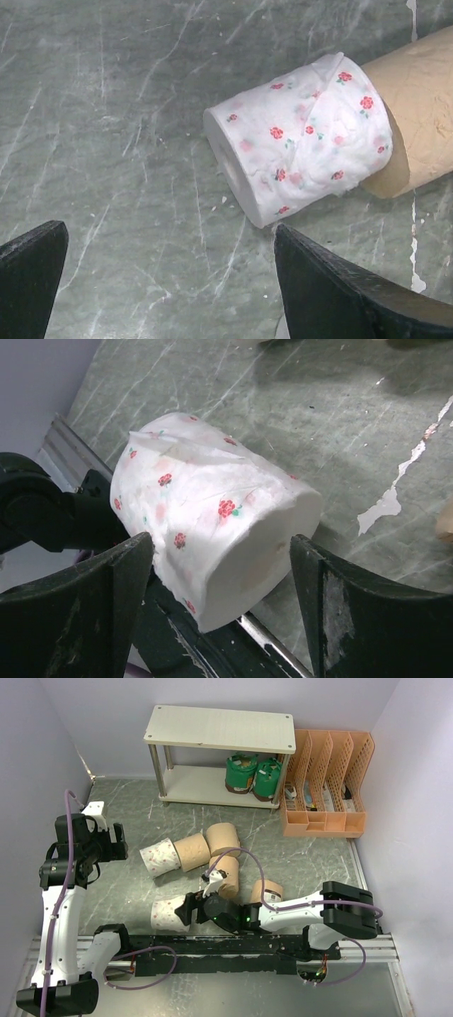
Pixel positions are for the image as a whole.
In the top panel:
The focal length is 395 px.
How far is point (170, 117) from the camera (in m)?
0.381
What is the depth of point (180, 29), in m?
0.384
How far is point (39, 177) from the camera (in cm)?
37.3
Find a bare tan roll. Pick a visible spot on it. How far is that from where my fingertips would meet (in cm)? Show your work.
Where the fingertips would meet: at (189, 234), depth ~ 14.9 cm
Bare tan roll: at (443, 106), depth ~ 29.0 cm
Forward = object depth - fingertip depth = 29.0 - 14.9 = 14.1 cm
Right of the fingertips ~ 19.1 cm
Down from the fingertips ~ -7.6 cm
Distance = sqrt(forward**2 + right**2 + down**2) = sqrt(14.1**2 + 19.1**2 + (-7.6)**2) = 24.9 cm
